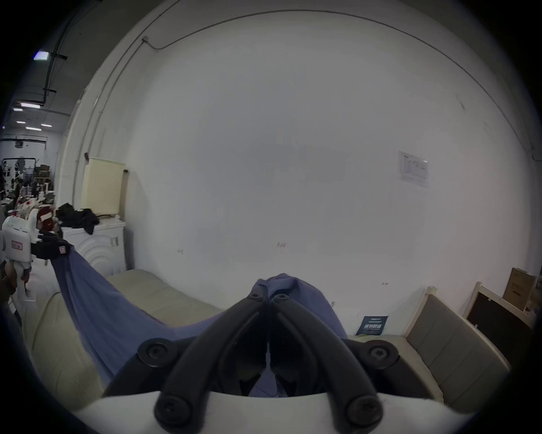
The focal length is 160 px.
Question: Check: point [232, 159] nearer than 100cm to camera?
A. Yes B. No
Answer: A.

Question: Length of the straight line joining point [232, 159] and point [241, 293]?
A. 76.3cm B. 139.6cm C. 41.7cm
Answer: A.

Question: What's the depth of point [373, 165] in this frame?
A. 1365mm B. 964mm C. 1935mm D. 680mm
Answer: D.

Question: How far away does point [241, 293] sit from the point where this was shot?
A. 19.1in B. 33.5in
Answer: B.

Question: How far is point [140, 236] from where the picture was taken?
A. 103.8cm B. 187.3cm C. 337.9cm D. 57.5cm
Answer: A.

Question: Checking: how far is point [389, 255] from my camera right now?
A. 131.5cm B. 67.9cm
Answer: B.

